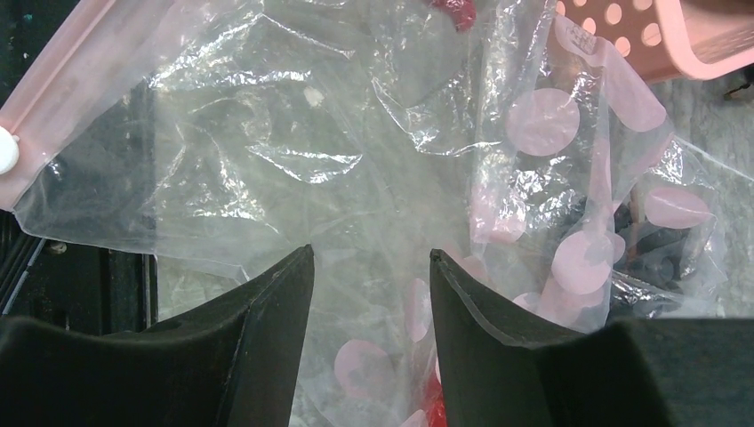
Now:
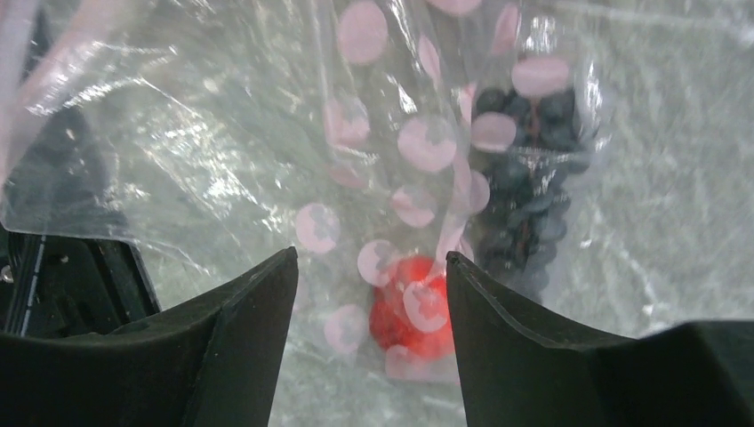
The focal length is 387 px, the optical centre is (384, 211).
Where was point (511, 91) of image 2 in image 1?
[641, 214]
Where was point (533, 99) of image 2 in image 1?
[658, 227]
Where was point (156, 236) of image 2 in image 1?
[189, 251]
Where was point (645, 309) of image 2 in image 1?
out of view
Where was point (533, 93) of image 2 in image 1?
[663, 223]
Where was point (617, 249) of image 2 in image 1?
hidden
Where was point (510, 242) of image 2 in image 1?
hidden
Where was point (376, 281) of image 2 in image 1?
hidden
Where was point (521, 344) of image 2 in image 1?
on the gripper
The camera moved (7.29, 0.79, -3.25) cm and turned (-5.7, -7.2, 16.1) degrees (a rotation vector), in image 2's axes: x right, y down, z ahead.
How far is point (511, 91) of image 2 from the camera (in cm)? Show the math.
Same point in image 1: (641, 214)
Lens distortion: small
Without the rotation = (641, 214) rotated by (5.7, 7.2, -16.1) degrees = (705, 87)
Disparity in x = 705 - 511 = 194 px
Pixels from centre = 705 - 384 = 321 px
Depth = (focal length × move right - pixels from centre × move ahead) / disparity = (387 × 7.29 - 321 × (-3.25)) / 194 = (2821.23 - (-1043.25)) / 194 = 3864.48 / 194 = 19.9 cm
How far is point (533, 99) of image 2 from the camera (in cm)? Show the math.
Same point in image 1: (658, 227)
Lens distortion: small
Without the rotation = (658, 227) rotated by (5.7, 7.2, -16.1) degrees = (729, 95)
Disparity in x = 729 - 533 = 196 px
Pixels from centre = 729 - 384 = 345 px
Depth = (focal length × move right - pixels from centre × move ahead) / disparity = (387 × 7.29 - 345 × (-3.25)) / 196 = (2821.23 - (-1121.25)) / 196 = 3942.48 / 196 = 20.1 cm
